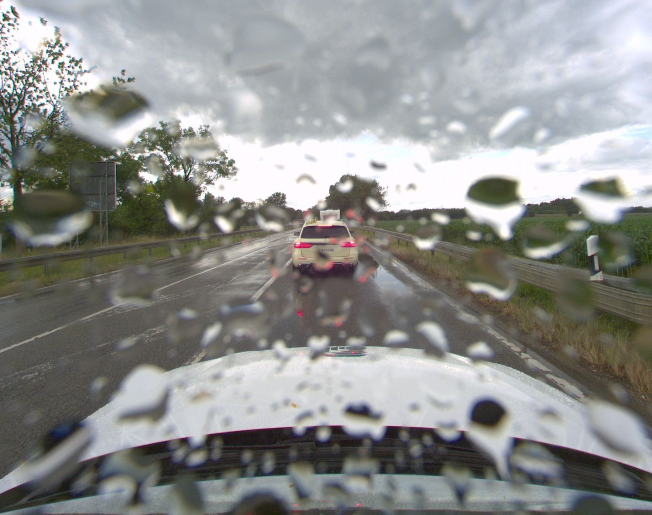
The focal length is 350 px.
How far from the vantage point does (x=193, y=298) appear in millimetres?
7028

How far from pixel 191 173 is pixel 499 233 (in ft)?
85.6

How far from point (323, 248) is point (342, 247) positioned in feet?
1.60

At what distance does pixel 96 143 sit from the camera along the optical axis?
1999cm

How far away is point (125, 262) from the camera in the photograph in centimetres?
1428

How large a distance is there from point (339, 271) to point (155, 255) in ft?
39.1

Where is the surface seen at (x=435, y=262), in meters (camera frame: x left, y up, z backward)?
(-3.20, -0.13, -10.12)

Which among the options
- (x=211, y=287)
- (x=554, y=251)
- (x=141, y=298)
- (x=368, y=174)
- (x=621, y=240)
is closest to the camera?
(x=141, y=298)

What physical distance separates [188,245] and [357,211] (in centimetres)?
5071

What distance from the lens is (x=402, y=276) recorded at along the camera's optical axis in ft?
29.2

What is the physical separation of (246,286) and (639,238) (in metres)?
14.1

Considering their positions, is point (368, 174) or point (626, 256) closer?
point (626, 256)

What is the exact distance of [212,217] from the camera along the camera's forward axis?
62.0 m

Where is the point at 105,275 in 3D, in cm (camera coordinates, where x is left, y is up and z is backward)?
(680, -51, -1096)

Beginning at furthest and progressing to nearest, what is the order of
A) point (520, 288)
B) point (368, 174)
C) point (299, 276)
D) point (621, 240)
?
point (368, 174) → point (621, 240) → point (299, 276) → point (520, 288)

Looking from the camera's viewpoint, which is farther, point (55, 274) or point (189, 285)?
point (55, 274)

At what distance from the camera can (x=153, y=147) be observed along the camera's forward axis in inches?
1087

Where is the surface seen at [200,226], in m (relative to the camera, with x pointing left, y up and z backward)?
(21.06, 5.25, -58.24)

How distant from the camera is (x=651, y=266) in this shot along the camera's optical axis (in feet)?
36.3

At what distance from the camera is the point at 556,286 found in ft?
16.1

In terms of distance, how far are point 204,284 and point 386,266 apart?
531cm

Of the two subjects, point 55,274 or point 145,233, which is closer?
point 55,274

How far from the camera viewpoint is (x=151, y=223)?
55.6 meters
